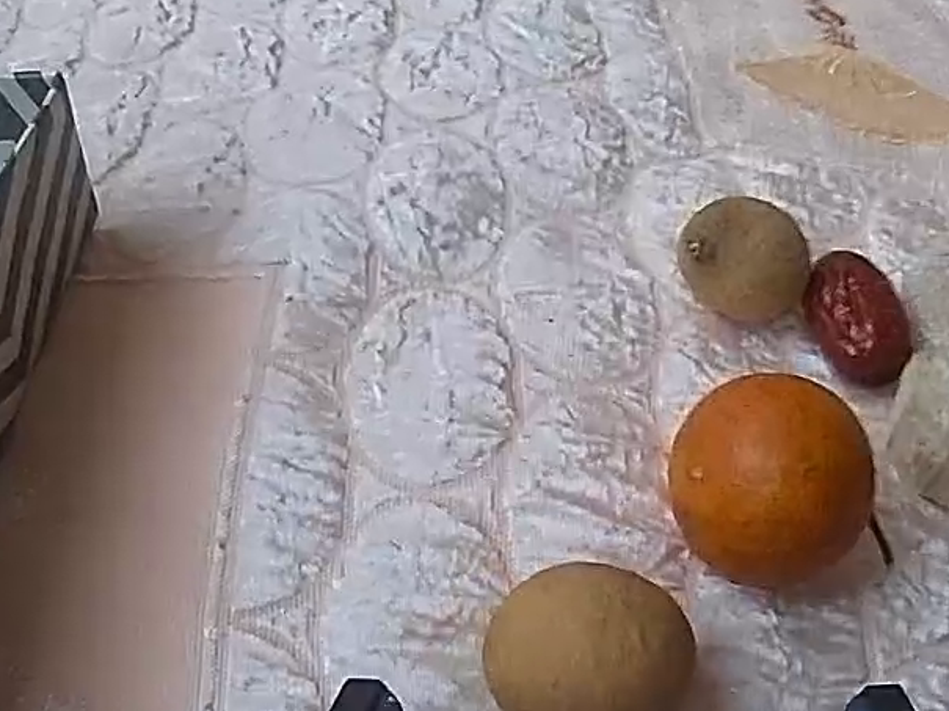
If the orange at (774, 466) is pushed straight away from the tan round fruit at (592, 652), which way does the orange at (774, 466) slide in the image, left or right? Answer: right
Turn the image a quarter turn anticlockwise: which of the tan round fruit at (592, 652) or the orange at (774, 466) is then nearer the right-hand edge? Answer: the tan round fruit
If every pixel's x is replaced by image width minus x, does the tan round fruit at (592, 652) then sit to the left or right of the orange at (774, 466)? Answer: right
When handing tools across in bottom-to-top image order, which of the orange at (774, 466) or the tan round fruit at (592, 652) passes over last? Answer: the orange
